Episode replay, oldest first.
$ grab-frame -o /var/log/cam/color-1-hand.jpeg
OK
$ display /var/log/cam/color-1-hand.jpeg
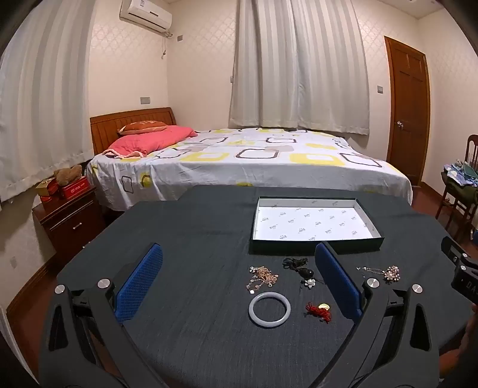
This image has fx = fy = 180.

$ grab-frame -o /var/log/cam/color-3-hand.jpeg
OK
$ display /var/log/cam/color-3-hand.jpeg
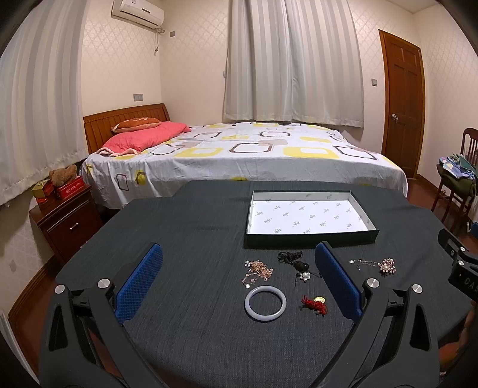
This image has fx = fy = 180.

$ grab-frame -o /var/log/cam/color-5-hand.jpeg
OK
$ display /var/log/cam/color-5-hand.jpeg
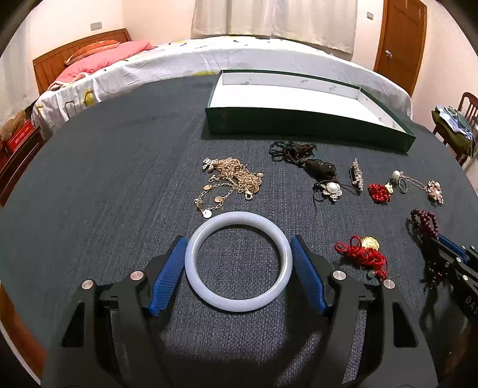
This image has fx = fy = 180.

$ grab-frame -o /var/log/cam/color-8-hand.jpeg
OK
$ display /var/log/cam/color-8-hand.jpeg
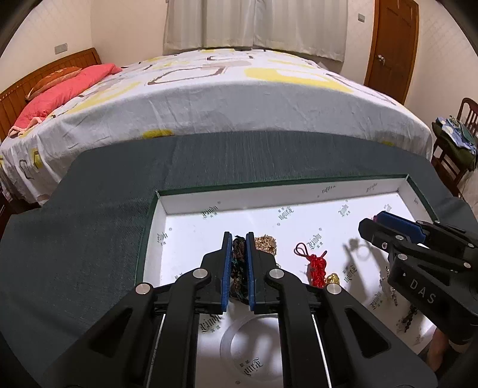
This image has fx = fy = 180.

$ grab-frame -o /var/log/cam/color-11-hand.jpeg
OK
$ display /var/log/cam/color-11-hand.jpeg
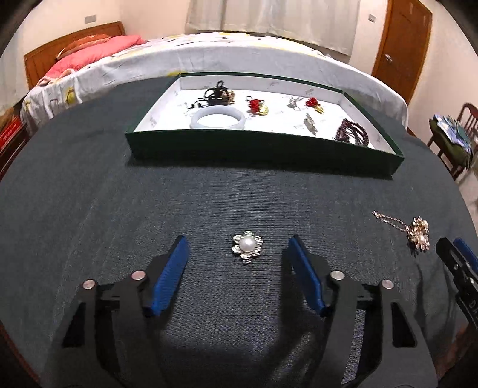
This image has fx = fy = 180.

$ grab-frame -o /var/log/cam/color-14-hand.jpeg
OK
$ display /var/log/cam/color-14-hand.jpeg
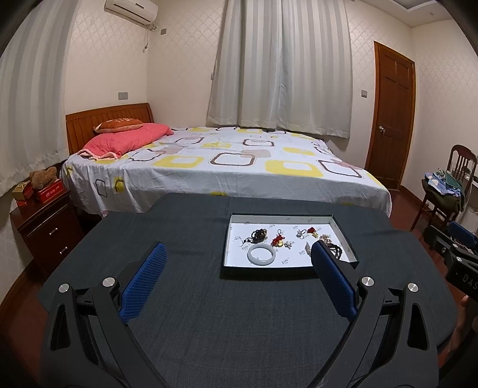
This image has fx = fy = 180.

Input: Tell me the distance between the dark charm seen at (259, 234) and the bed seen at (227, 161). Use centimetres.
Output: 51.3 cm
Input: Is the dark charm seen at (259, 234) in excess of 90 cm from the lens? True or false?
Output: false
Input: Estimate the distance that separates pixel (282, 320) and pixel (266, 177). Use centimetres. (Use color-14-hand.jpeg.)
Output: 55.4 cm
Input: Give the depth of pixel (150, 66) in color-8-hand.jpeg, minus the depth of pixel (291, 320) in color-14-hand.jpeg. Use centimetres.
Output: 48.2 cm
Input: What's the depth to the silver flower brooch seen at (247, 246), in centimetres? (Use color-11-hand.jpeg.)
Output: 11.8 cm
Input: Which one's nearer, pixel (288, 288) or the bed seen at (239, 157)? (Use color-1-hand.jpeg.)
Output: pixel (288, 288)
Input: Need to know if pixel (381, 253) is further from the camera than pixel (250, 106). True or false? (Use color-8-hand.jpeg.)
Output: false
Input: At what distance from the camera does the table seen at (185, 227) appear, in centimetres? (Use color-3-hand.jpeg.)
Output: 47.4 cm
